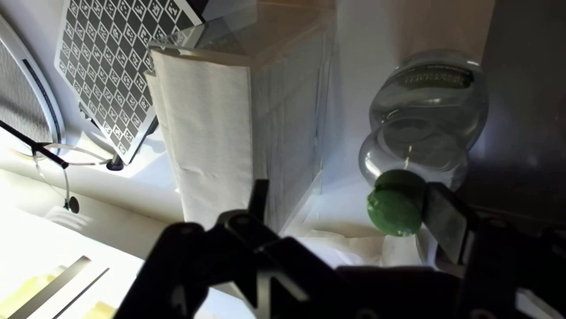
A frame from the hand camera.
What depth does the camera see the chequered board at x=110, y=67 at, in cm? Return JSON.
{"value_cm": 43.1}

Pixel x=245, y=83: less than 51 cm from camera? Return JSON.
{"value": true}

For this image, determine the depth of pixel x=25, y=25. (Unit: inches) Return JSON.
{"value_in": 23.1}

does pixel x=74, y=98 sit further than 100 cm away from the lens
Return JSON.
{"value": false}

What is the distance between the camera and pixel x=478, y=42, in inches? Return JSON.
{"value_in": 12.2}

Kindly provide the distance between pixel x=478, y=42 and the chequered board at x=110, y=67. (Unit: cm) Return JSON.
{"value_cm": 43.3}

